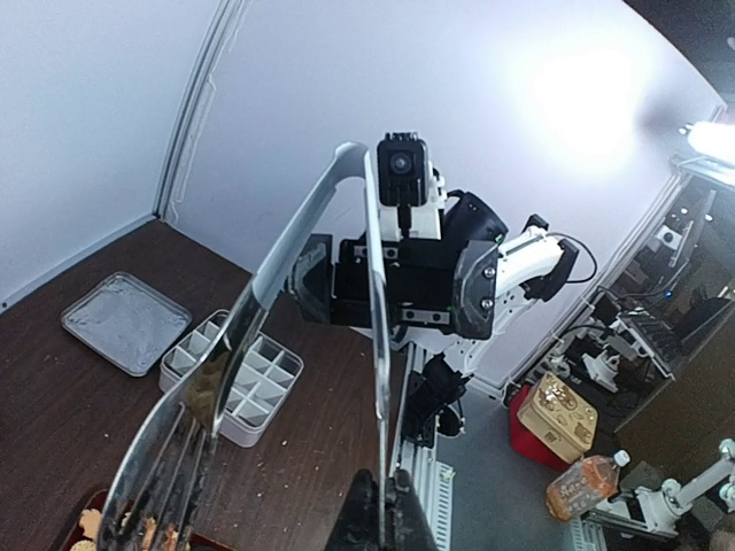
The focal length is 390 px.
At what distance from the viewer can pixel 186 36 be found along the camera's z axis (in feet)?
1.963

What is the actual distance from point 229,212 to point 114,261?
1.006 feet

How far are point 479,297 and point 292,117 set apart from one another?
0.678 m

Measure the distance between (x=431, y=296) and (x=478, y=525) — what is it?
53.3 cm

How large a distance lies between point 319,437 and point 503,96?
71.3 cm

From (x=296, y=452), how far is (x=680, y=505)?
101.2 centimetres

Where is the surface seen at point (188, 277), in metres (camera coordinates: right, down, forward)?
(-0.394, -0.021, 0.744)

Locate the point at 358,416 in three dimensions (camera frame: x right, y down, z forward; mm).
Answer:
(-34, 237, 684)

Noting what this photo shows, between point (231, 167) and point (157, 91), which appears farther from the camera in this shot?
point (231, 167)

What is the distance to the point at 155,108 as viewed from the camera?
2.136ft

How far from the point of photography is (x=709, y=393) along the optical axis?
79.25 inches

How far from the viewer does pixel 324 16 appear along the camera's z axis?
648 millimetres

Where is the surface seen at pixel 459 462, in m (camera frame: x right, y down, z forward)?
(0.163, 0.346, 0.701)

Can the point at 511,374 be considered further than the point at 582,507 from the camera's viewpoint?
Yes

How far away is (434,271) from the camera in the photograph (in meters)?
0.283

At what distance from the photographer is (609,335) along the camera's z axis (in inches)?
32.62

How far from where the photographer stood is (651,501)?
77.1cm

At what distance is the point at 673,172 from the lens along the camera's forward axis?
651 millimetres

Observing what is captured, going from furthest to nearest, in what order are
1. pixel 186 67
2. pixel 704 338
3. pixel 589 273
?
pixel 704 338, pixel 589 273, pixel 186 67

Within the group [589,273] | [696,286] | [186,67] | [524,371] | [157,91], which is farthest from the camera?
[696,286]

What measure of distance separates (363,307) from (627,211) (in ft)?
2.381

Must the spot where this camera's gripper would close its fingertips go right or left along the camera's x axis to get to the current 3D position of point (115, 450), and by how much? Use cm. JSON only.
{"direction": "left", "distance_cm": 35.2}

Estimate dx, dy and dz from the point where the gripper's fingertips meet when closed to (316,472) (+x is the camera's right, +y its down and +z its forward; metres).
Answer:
(-0.095, 0.234, 0.455)

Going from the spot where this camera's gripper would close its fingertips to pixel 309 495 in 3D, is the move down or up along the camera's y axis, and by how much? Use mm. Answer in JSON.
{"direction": "down", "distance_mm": 254}

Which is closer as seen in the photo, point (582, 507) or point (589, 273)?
point (582, 507)

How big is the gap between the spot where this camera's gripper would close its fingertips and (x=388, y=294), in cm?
20.3

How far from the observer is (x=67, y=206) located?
1.759 ft
